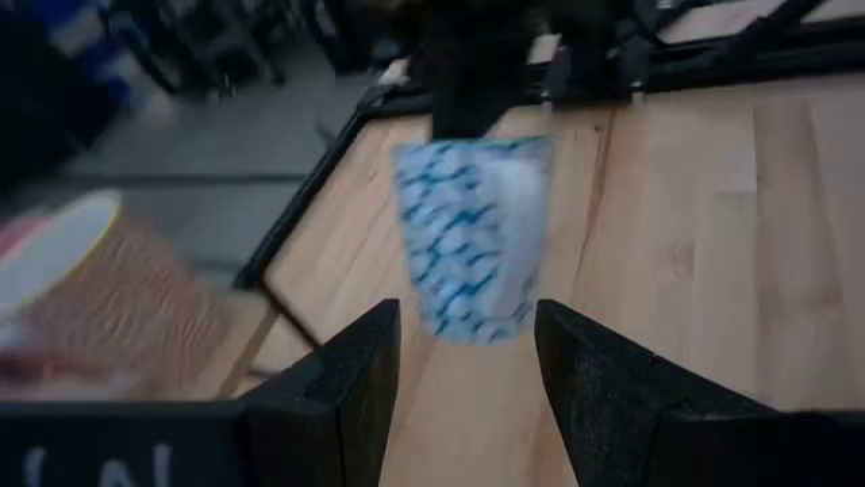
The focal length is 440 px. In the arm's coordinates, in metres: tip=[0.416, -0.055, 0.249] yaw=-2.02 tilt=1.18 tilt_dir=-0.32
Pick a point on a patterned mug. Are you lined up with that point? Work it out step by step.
Patterned mug: pixel (472, 237)
Spot straight below the gripper: below the image
Gap right in the image ≈ -0.006 m
Gap up in the image ≈ 0.078 m
Image right, in the arm's axes = (cos(yaw), sin(yaw)) = (cos(-2.02), sin(-2.02)) = (-0.434, -0.901)
Image up, in the arm's axes = (-sin(yaw), cos(yaw)) = (0.901, -0.434)
Move = gap right × image right + gap up × image up = -0.006 × (-0.434, -0.901) + 0.078 × (0.901, -0.434) = (0.073, -0.028) m
New position = tip + move = (0.416, -0.055) + (0.073, -0.028) = (0.489, -0.083) m
Length of the move = √(0.073² + (-0.028)²) = 0.078 m
Lined up (within 0.02 m)? 0.078 ≥ 0.02, so no
